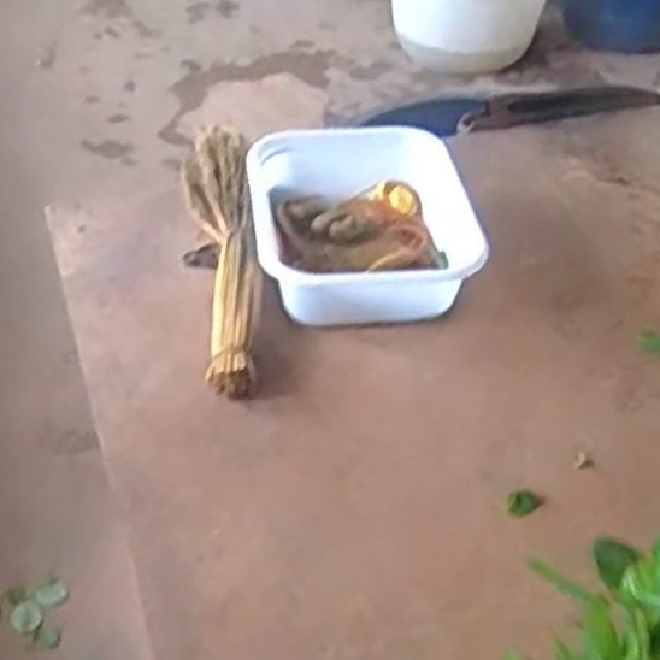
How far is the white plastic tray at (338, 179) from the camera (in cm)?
108.7
